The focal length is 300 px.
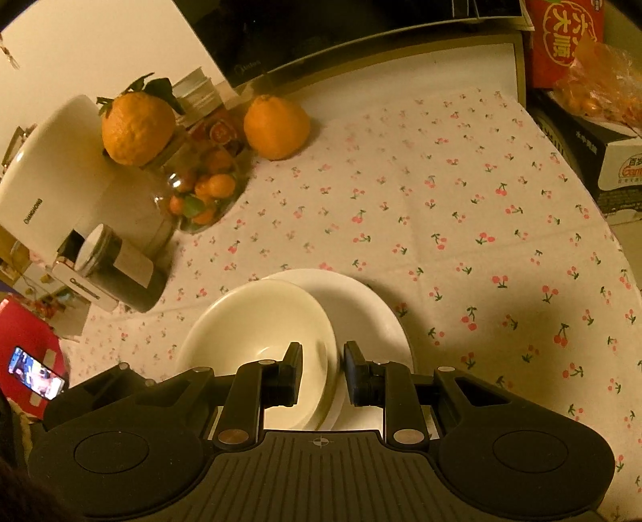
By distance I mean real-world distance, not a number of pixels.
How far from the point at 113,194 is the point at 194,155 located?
131mm

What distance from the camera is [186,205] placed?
1.206 ft

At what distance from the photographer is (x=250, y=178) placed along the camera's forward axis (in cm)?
41.7

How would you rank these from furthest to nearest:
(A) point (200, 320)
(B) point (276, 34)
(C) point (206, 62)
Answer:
(C) point (206, 62) → (B) point (276, 34) → (A) point (200, 320)

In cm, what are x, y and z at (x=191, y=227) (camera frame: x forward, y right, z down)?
(40.8, -19.3, -7.4)

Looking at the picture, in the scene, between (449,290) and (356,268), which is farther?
(356,268)

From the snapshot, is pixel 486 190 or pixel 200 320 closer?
pixel 200 320

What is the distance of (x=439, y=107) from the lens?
358mm

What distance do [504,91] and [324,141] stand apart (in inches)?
11.46

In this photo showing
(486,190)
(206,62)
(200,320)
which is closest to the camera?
(200,320)

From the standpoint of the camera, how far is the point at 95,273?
0.29 m

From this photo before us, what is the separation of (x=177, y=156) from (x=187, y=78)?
135mm

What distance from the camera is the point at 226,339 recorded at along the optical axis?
0.598ft

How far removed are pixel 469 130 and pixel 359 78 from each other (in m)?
0.20

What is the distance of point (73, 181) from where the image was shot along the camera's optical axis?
0.28 metres

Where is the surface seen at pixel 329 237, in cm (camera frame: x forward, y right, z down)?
(30.4, 0.8, -4.1)

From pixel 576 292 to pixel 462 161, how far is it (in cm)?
18.8

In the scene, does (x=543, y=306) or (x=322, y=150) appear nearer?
(x=543, y=306)

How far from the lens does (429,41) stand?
0.33m

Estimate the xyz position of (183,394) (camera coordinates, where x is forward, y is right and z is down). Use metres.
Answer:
(0.072, -0.038, 0.032)

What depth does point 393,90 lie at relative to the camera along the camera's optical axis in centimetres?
40.3

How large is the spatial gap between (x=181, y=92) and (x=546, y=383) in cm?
53.7

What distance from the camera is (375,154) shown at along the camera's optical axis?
34.7 cm
